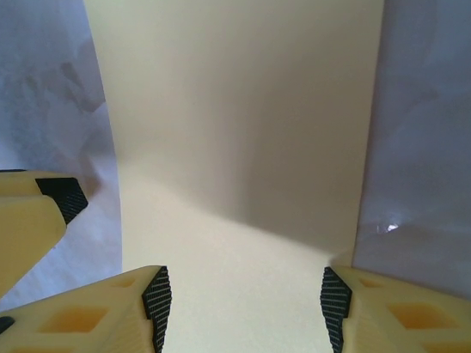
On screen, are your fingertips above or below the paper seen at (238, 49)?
Below.
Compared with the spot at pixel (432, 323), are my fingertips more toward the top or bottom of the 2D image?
Top.
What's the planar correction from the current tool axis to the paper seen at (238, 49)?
Left by 0.3 centimeters, then up by 5.9 centimeters.
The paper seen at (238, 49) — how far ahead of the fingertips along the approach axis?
Roughly 2.2 centimeters.
